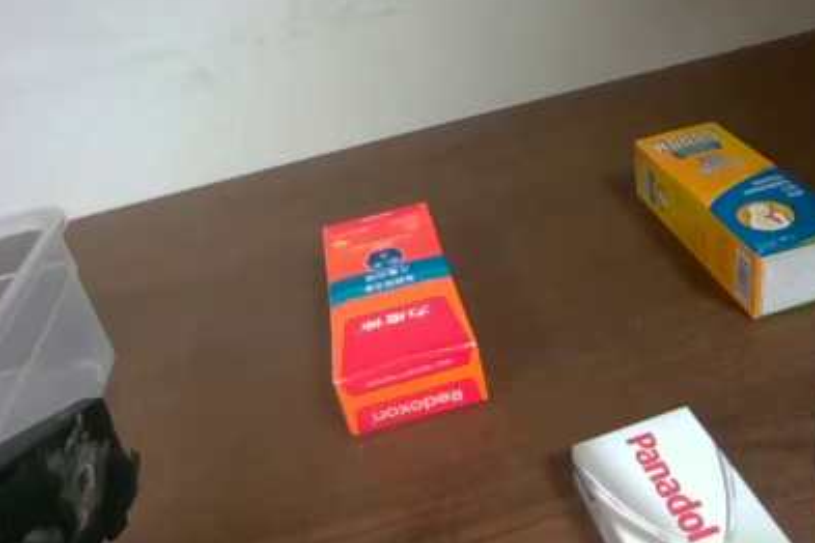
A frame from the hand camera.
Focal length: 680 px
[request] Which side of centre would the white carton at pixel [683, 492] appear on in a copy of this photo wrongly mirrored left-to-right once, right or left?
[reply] left
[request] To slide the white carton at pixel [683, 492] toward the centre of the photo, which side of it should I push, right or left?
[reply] right
